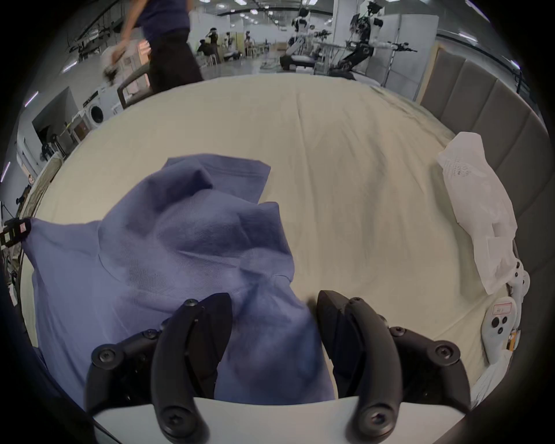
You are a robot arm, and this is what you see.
Given the surface at (292, 98) and the surface at (220, 264), return the one closer to the camera.
Answer:
surface at (220, 264)
Give me the depth of the surface at (335, 319). (Unit: mm)
Answer:
79
Is the camera more than 400 millimetres away from the surface at (283, 101)? Yes or no?
Answer:
No
What's the distance from my viewpoint to the surface at (252, 246) in mm?
Answer:
124
how far is the surface at (315, 222) from the surface at (186, 260) in real life
(Unit: mm)
Answer:
110
Tell me the distance from the camera to the surface at (186, 260). (Unit: mm)
Answer:
119
How much distance lies between the surface at (335, 319) and the surface at (252, 246), point to point in mm?
Answer:
78
